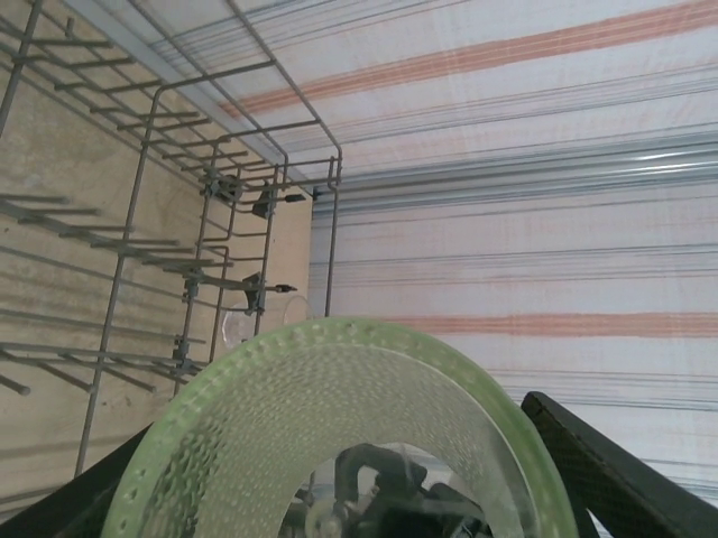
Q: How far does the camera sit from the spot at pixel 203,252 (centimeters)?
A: 51.0 centimeters
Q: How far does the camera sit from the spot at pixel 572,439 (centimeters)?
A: 7.7 centimeters
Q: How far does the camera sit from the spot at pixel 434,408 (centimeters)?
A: 8.8 centimeters
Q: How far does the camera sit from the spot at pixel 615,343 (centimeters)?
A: 66.5 centimeters
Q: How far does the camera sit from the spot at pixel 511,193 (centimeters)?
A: 75.5 centimeters
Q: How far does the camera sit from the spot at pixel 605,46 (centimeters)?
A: 46.3 centimeters
